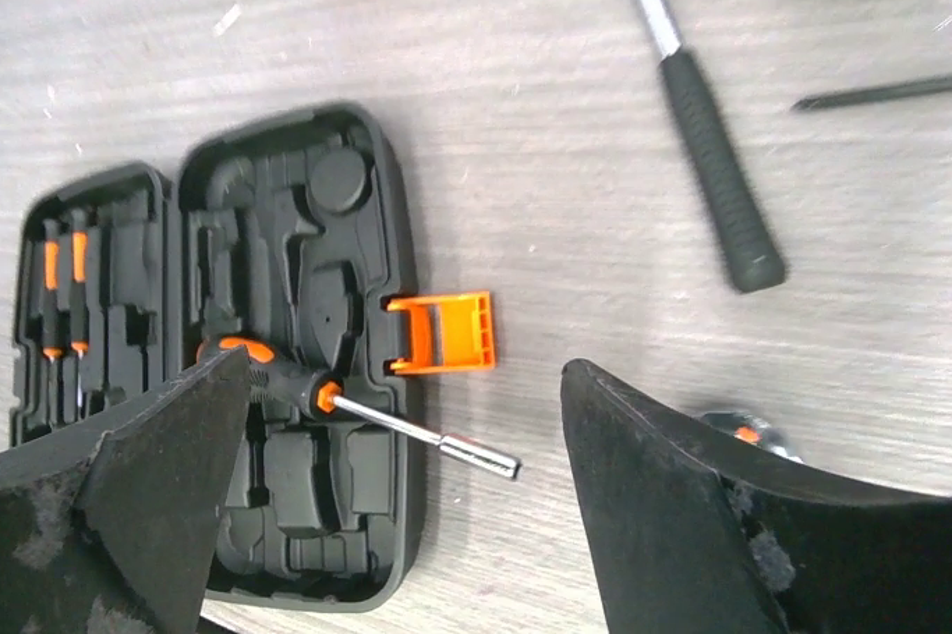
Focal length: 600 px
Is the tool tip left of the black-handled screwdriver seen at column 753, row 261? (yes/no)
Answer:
yes
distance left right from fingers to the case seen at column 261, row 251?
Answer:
8.6cm left
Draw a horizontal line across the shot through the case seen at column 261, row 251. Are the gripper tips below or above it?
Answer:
below
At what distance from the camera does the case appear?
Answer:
about 34.7cm
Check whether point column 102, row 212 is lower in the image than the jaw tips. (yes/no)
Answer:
no
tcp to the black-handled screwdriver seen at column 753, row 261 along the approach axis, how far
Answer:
about 7.9cm
